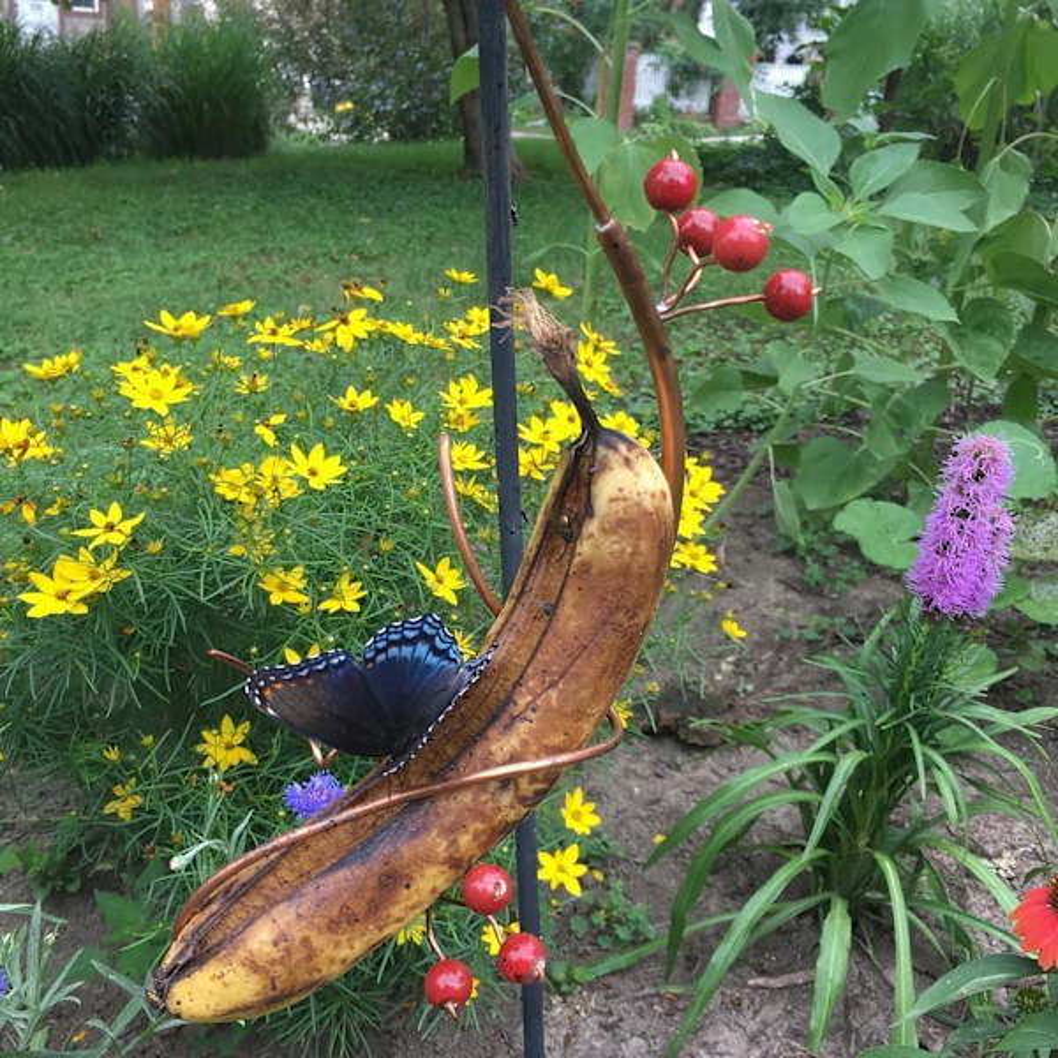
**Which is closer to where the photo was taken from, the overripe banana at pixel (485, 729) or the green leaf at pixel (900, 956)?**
The overripe banana.

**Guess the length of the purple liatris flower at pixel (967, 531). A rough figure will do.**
8 cm.

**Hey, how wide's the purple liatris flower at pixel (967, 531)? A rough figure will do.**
4 cm.

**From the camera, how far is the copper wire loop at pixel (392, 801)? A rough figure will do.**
39 cm.

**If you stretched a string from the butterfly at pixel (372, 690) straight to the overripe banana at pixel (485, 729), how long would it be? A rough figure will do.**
4 cm.

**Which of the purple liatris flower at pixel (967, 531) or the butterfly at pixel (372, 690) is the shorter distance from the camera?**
The butterfly.

